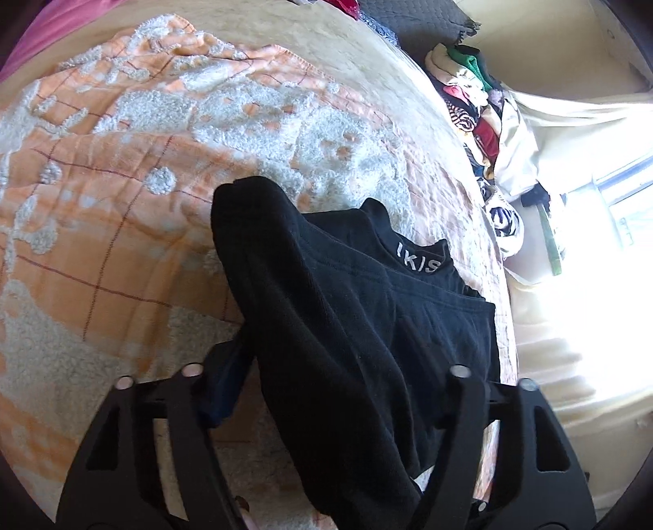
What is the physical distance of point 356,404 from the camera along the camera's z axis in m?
0.079

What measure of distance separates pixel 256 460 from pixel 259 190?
0.155m

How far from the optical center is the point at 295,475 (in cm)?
12.2

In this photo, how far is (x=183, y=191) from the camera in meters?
0.141

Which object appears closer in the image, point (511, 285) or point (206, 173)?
point (206, 173)

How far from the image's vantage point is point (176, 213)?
13.4 cm

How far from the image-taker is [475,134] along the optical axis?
48.67 inches

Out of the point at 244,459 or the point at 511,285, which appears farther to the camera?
the point at 511,285

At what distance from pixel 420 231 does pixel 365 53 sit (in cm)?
62.6

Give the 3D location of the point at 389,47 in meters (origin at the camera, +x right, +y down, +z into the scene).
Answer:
(0.309, -1.025, 0.864)

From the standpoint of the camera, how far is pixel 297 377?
0.085 metres

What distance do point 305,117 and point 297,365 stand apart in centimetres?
24.5

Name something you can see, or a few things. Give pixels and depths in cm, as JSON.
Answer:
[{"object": "bedspread", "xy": [123, 204], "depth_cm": 11.1}, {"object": "black garment", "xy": [346, 318], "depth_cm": 14.8}]

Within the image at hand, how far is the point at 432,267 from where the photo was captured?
27.0 centimetres

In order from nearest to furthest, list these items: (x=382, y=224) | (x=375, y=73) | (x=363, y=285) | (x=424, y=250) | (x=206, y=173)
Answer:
1. (x=206, y=173)
2. (x=363, y=285)
3. (x=382, y=224)
4. (x=424, y=250)
5. (x=375, y=73)

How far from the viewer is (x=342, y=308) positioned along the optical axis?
151 mm

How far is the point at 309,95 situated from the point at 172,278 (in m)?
0.262

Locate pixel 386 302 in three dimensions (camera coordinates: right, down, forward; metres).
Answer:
(0.047, 0.033, 0.188)
